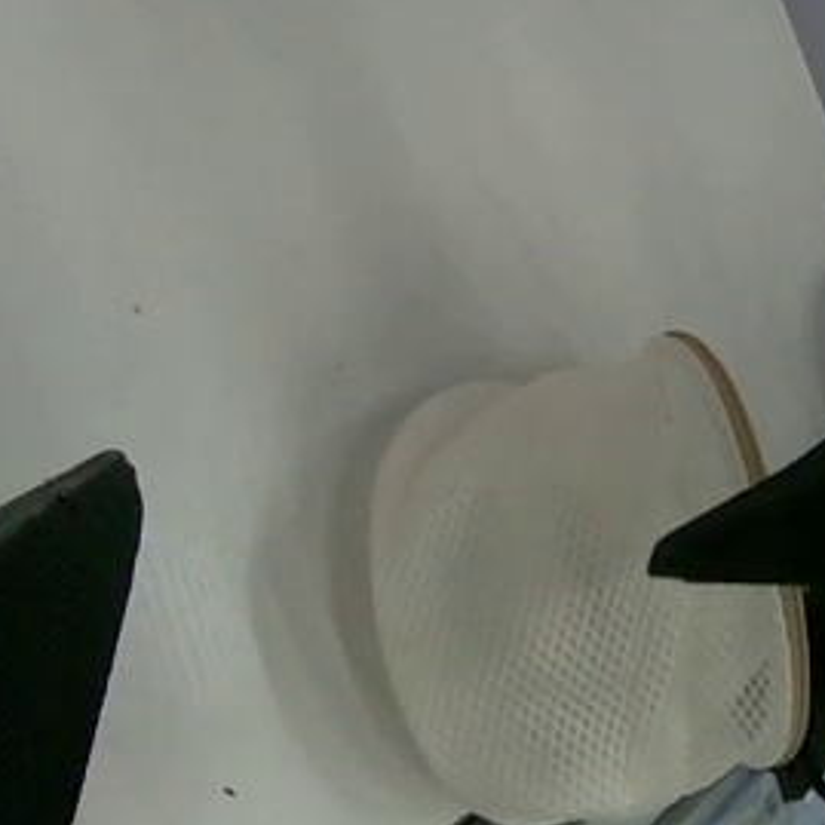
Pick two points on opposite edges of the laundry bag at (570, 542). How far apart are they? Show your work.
Real size ≈ 15.4 cm
Edges: (530, 380), (638, 814)
Size in pixels = √((638 - 530)² + (814 - 380)²) = 447 px
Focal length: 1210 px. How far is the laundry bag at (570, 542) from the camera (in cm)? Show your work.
Distance = focal length · real size / size in pixels = 1210 · 15.4 / 447 = 41.7 cm
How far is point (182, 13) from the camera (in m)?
0.443
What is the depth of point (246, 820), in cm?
37.2
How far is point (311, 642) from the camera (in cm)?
40.6
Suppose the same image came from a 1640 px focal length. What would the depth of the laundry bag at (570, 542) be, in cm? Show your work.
Distance = focal length · real size / size in pixels = 1640 · 15.4 / 447 = 56.5 cm
